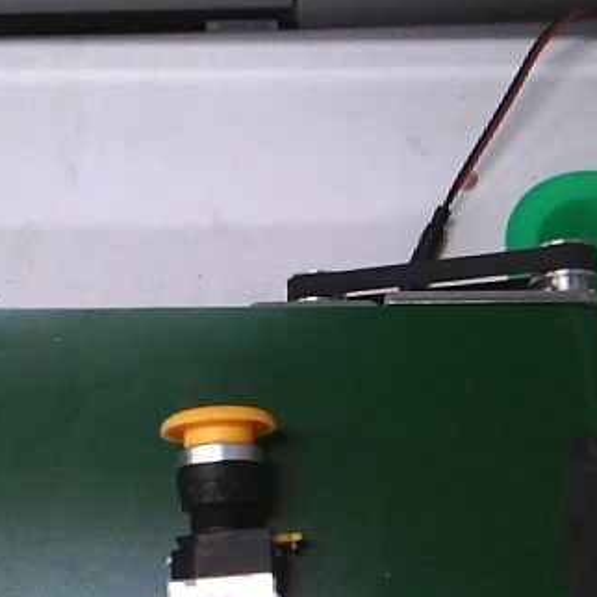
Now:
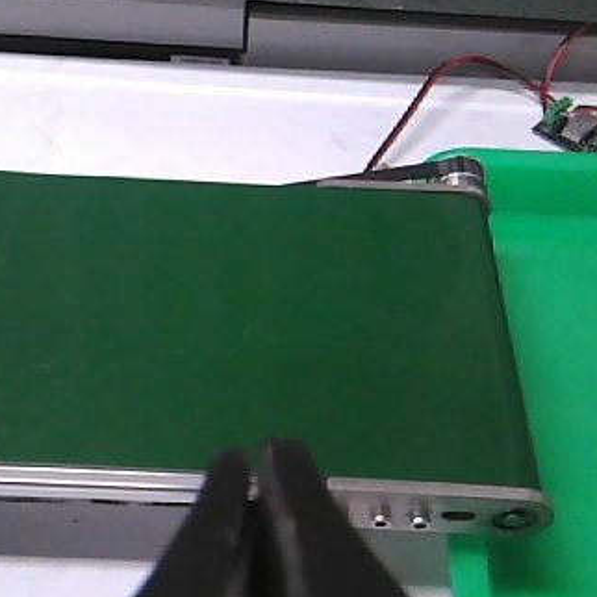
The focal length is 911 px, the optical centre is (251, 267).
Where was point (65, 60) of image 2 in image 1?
[80, 43]
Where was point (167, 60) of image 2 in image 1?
[203, 29]
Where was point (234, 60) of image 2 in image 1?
[284, 21]
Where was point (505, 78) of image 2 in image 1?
out of view
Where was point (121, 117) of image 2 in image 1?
[151, 126]
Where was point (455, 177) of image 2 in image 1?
[563, 275]
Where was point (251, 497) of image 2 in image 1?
on the gripper
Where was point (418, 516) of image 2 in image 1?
out of view
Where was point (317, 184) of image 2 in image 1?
[386, 289]
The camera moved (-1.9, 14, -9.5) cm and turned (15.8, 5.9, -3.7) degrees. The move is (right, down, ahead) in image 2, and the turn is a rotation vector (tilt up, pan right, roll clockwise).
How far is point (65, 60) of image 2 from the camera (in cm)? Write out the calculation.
In image 1: (80, 43)
Lens distortion: small
Without the rotation = (80, 43) rotated by (-15.8, -5.9, 3.7) degrees = (-6, 283)
Disparity in y = 283 - 60 = 223 px
Pixels from centre = 283 - 267 = 16 px
Depth = (focal length · move down - pixels from centre · move ahead) / disparity = (911 · 14 - 16 · (-9.5)) / 223 = (12754 - (-152)) / 223 = 12906 / 223 = 57.9 cm
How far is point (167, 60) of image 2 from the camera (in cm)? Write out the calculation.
In image 1: (203, 29)
Lens distortion: small
Without the rotation = (203, 29) rotated by (-15.8, -5.9, 3.7) degrees = (118, 279)
Disparity in y = 279 - 60 = 219 px
Pixels from centre = 279 - 267 = 12 px
Depth = (focal length · move down - pixels from centre · move ahead) / disparity = (911 · 14 - 12 · (-9.5)) / 219 = (12754 - (-114)) / 219 = 12868 / 219 = 58.8 cm
